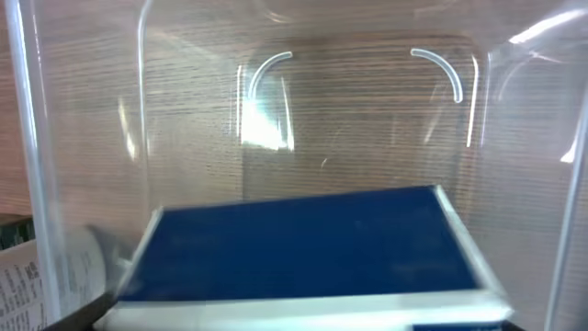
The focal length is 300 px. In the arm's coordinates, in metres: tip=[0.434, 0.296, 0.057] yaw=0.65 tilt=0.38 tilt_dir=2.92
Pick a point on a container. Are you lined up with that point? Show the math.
Container: pixel (170, 122)
Spot straight below the gripper: (322, 213)
Offset right in the picture ≈ -0.091 m
Offset up in the picture ≈ 0.048 m
Picture right, in the arm's axes = (cos(yaw), sin(yaw)) = (cos(0.65), sin(0.65)) = (0.796, 0.605)
Picture up, in the arm's axes = (-sin(yaw), cos(yaw)) = (-0.605, 0.796)
Move = offset right × picture right + offset up × picture up = -0.091 × (0.796, 0.605) + 0.048 × (-0.605, 0.796) = (-0.101, -0.017) m
Goal = tip + move = (0.434, 0.296) + (-0.101, -0.017) = (0.333, 0.279) m
Length of the move = √((-0.101)² + (-0.017)²) = 0.102 m
Lined up (within 0.02 m)? 0.102 ≥ 0.02, so no
